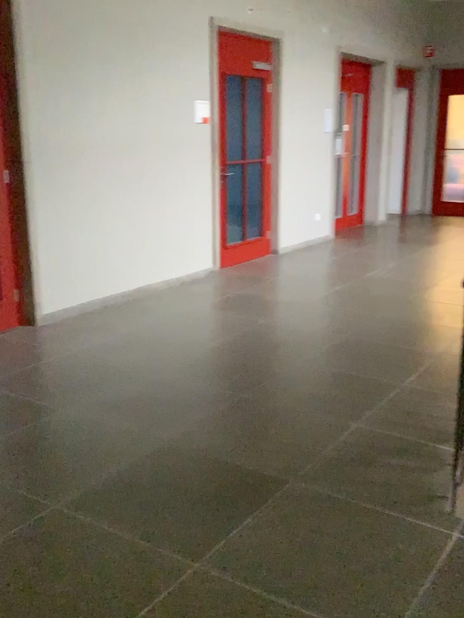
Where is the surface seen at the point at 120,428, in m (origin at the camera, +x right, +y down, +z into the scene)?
(-0.55, 0.59, 3.41)

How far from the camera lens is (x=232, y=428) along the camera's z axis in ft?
11.2

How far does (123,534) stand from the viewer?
8.28ft

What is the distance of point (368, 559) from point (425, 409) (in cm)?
142

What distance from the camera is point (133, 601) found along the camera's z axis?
2173 millimetres

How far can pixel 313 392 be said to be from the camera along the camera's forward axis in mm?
3873

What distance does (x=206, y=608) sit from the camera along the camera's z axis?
84.4 inches

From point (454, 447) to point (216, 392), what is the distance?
1.46m

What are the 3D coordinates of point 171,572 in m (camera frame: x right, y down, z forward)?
(-0.20, 0.88, 2.31)

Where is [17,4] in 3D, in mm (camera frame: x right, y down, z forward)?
(-1475, -2096, 4657)

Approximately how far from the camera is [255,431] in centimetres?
339

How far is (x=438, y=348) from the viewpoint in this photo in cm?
464

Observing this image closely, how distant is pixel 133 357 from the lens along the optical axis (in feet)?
14.6

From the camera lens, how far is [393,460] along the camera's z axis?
309 centimetres
